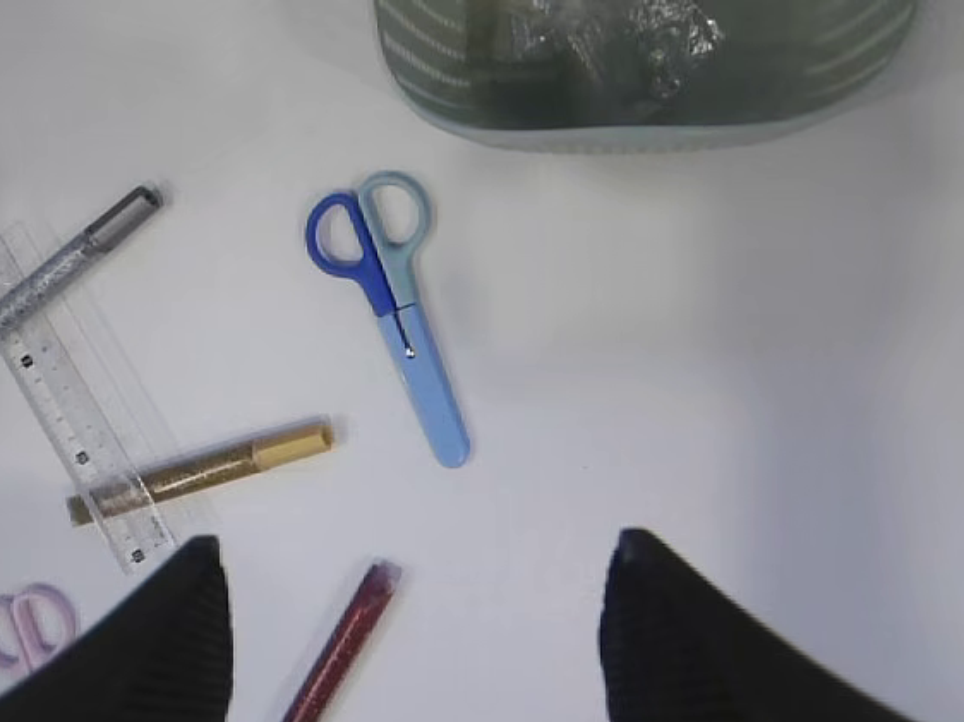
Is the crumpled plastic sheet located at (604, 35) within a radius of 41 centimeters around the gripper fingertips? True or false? true
